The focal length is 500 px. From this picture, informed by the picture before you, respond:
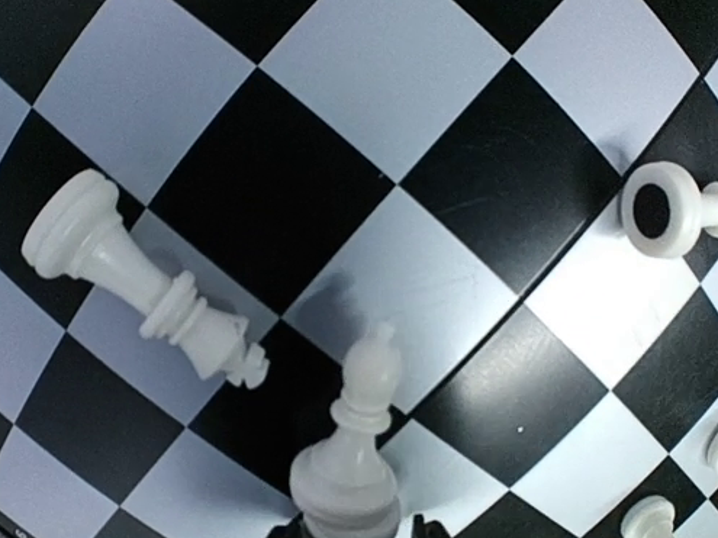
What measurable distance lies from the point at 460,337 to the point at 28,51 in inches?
3.94

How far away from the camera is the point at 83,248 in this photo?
0.070 meters

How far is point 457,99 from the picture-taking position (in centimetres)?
8.2

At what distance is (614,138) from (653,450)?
0.076 metres

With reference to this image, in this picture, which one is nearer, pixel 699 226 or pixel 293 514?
pixel 699 226

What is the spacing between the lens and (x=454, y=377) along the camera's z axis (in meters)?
0.094

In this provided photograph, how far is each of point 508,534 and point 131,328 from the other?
98 mm

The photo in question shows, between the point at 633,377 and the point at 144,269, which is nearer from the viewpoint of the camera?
the point at 144,269

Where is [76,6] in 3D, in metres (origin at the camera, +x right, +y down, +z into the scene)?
(-0.052, -0.049, 0.073)

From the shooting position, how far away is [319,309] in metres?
0.089

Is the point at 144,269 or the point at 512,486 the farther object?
the point at 512,486

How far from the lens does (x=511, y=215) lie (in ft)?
0.287

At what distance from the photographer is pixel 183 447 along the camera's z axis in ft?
0.311

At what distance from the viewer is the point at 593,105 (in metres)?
0.083

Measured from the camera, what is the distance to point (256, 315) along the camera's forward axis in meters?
0.089

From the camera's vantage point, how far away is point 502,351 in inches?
3.68

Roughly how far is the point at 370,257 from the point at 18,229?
0.070 metres

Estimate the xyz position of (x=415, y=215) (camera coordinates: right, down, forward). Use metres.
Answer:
(0.010, -0.009, 0.086)

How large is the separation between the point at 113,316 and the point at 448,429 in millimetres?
70

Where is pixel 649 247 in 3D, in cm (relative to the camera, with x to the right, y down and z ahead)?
(5.3, -0.4, 8.0)
